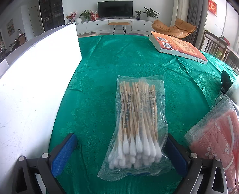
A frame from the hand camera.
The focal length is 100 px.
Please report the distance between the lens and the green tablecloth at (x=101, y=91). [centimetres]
15.5 centimetres.
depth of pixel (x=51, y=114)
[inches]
4.4 inches.
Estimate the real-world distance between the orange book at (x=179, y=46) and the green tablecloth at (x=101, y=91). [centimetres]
30.1 centimetres.
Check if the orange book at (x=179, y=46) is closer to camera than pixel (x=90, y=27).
Yes.
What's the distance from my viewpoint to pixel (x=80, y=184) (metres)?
0.070 metres.
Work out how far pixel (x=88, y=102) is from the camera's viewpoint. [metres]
0.142 metres.
